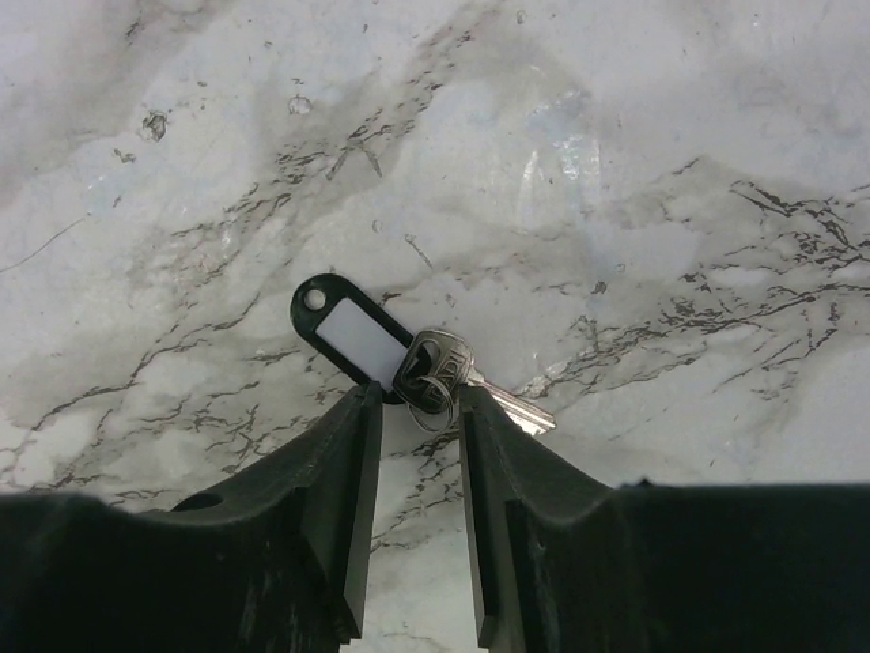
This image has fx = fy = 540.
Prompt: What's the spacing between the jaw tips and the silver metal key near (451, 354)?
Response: Roughly 21 millimeters.

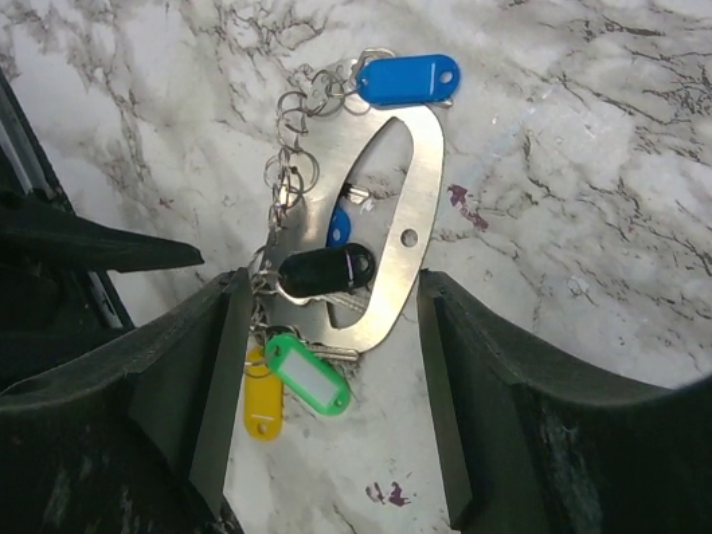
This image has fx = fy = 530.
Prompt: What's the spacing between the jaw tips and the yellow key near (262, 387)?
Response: Roughly 146 millimeters.

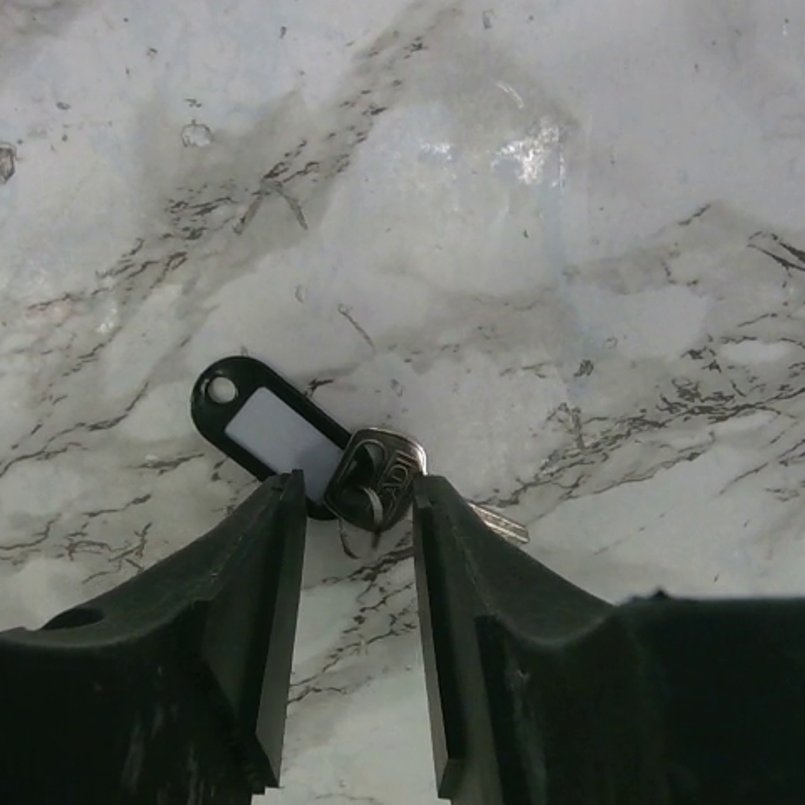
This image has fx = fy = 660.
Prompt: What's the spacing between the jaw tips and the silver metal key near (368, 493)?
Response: Roughly 11 millimeters.

